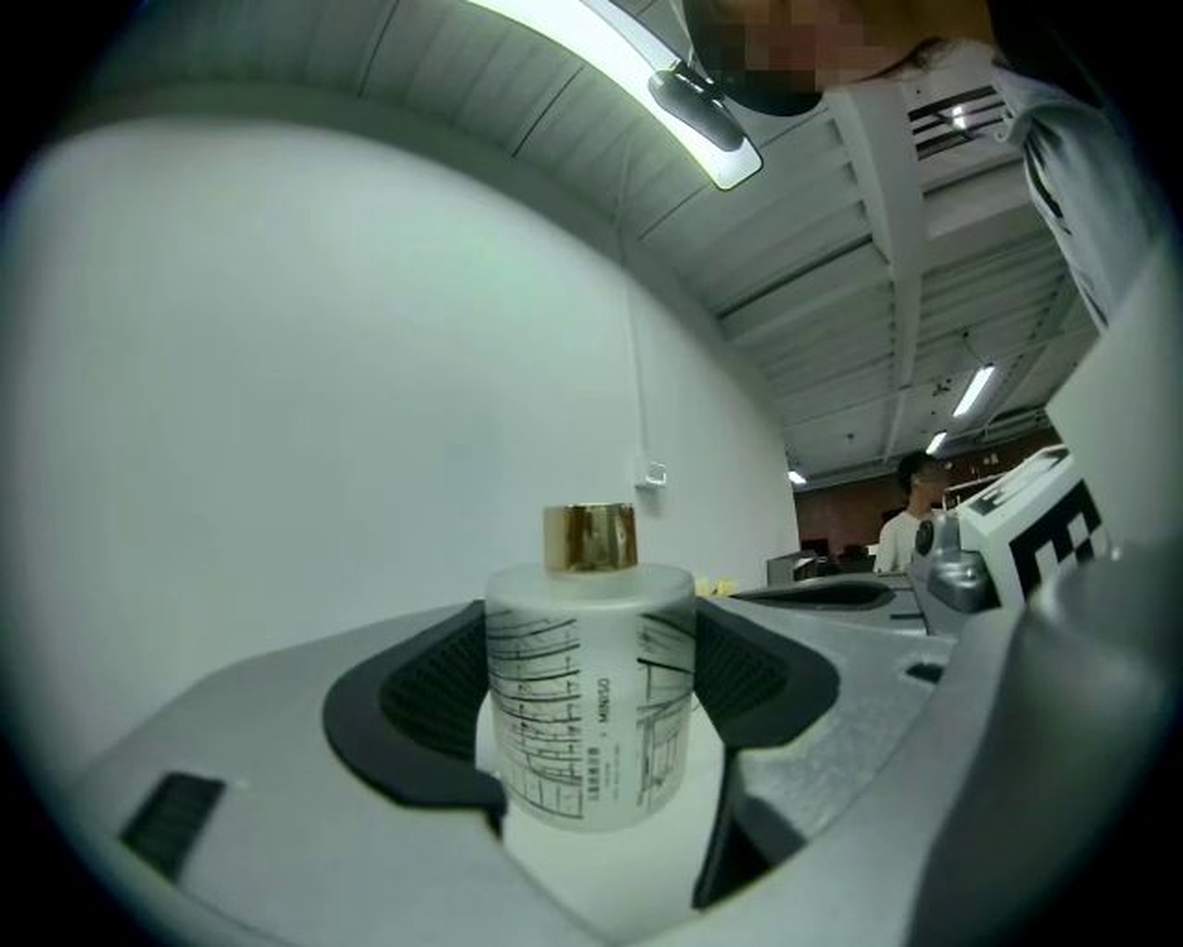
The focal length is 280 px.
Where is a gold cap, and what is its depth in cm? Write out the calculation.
Pixel: (588, 535)
Opposite edges: (544, 538), (634, 538)
Apparent size = 634 - 544 = 90 px
Real size ≈ 2.7 cm
Distance from the camera = focal length × real size / apparent size = 280 × 2.7 / 90 = 8.4 cm
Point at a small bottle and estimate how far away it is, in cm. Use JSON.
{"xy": [588, 713], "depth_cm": 5.9}
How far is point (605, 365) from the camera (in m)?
0.755
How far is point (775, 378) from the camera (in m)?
2.199
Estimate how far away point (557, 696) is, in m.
0.060
